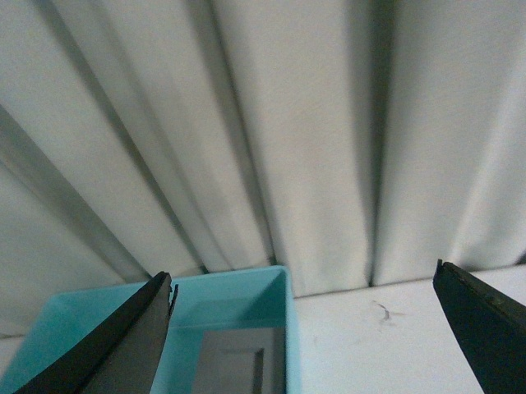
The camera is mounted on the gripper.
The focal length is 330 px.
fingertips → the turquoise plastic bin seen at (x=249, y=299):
30.2 cm
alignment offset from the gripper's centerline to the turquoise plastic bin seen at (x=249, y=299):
2.5 cm to the left and 22.5 cm down
